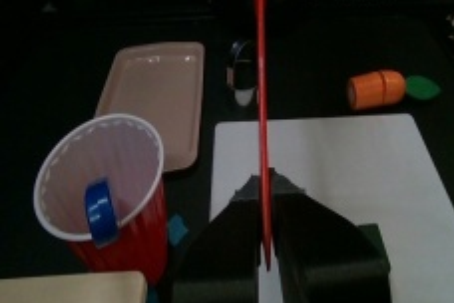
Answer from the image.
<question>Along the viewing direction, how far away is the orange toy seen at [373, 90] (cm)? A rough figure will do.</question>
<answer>44 cm</answer>
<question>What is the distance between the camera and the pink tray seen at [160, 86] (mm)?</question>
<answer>518 mm</answer>
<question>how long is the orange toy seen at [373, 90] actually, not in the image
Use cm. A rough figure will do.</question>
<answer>8 cm</answer>
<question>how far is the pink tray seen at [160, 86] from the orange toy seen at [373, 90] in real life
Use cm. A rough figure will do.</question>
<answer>34 cm</answer>
